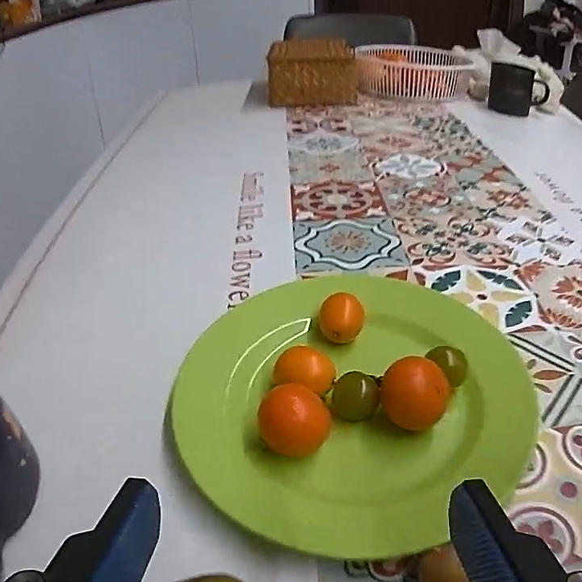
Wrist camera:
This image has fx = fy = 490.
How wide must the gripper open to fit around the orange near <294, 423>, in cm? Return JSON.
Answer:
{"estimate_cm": 3.8}
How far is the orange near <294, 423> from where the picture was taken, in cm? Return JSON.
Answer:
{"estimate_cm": 25.1}
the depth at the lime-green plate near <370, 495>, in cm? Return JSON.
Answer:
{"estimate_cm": 25.0}
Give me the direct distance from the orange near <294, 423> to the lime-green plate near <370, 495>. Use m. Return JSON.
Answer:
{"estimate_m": 0.055}
